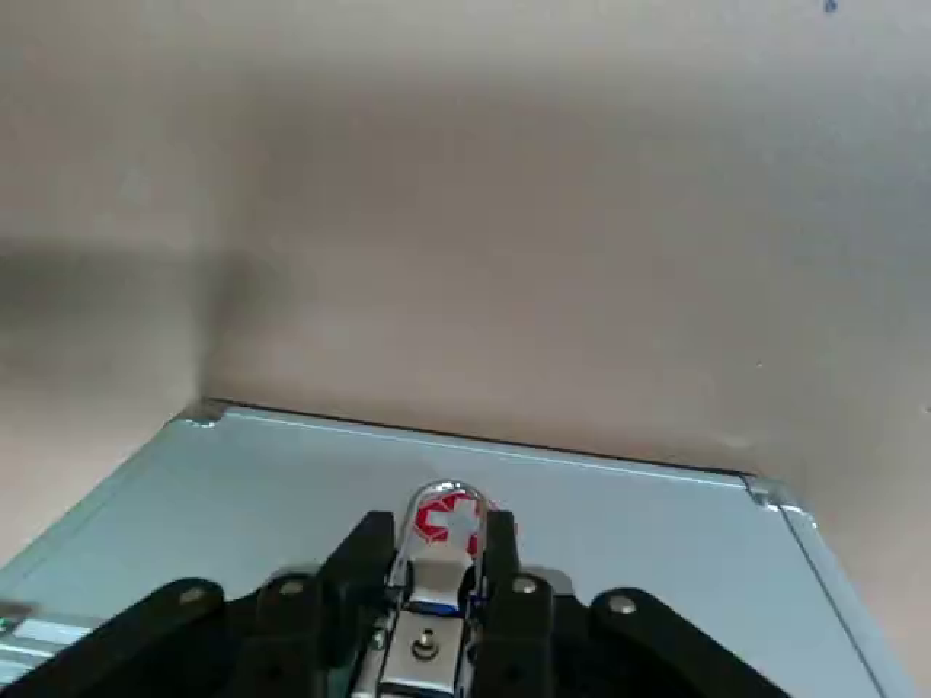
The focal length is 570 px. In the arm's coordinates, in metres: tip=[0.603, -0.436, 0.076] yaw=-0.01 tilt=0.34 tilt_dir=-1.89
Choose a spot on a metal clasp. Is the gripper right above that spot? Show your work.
Metal clasp: at (425, 628)
Spot straight below the gripper: (438, 539)
Gap right in the picture ≈ 0.001 m
Gap up in the picture ≈ -0.004 m
Picture right, in the arm's axes = (cos(yaw), sin(yaw)) = (cos(-0.01), sin(-0.01)) = (1.000, -0.010)
Picture up, in the arm's axes = (-sin(yaw), cos(yaw)) = (0.010, 1.000)
Move = gap right × picture right + gap up × picture up = 0.001 × (1.000, -0.010) + (-0.004) × (0.010, 1.000) = (0.001, -0.004) m
New position = tip + move = (0.603, -0.436) + (0.001, -0.004) = (0.604, -0.440) m
Length of the move = √(0.001² + (-0.004)²) = 0.004 m
Lined up (within 0.02 m)? 0.004 < 0.02, so yes
